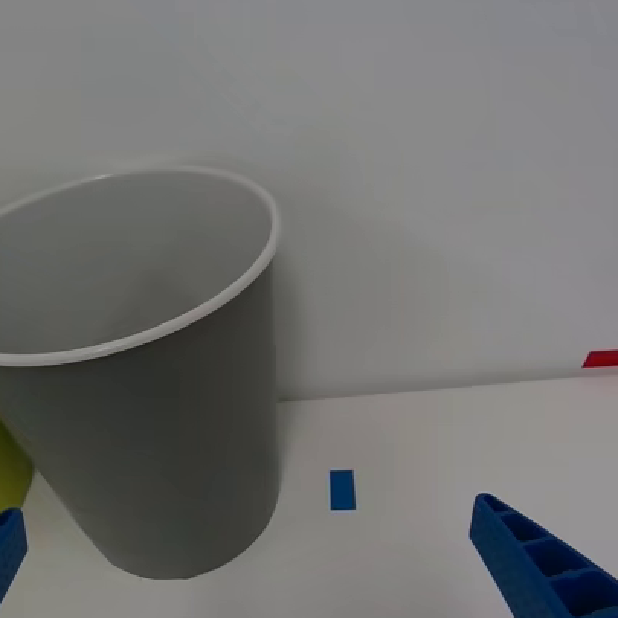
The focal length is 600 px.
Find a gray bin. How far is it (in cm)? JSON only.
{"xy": [138, 353], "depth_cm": 27.0}
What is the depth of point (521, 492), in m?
0.44
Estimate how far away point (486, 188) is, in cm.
42.3
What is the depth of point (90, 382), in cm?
27.7
